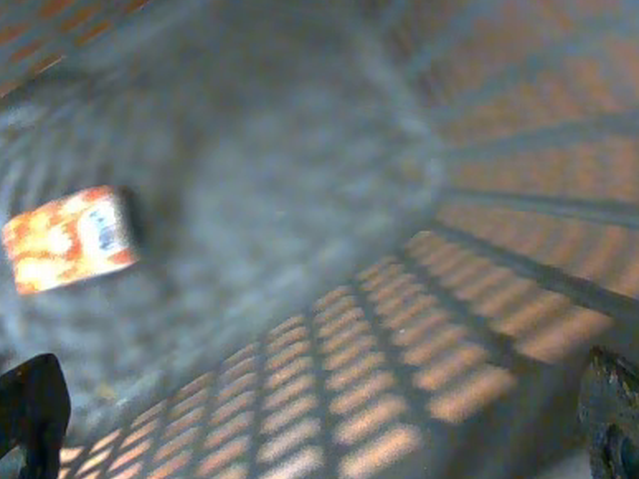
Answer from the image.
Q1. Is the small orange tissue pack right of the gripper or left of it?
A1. left

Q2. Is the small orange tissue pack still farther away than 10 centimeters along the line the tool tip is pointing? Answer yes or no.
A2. yes

